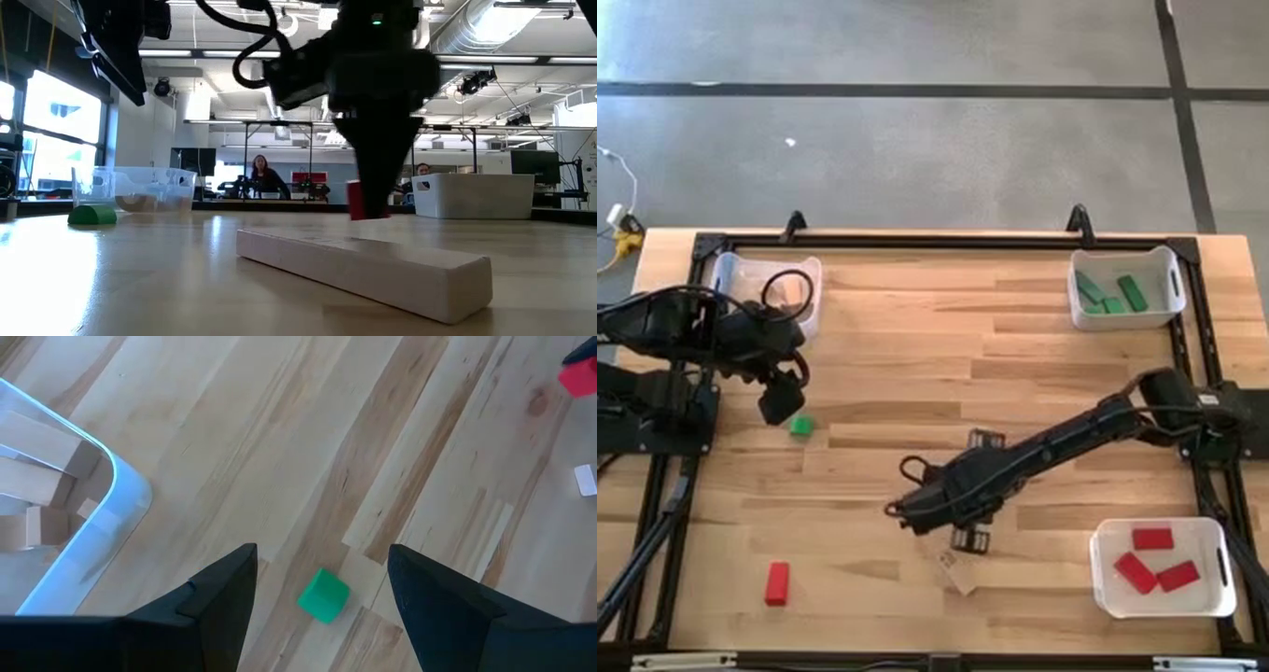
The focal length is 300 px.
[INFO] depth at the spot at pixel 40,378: 27.0 centimeters
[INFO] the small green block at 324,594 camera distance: 25.3 centimeters
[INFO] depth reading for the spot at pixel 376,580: 27.4 centimeters
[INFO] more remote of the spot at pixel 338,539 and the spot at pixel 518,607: The spot at pixel 338,539
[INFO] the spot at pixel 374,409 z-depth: 29.2 centimeters
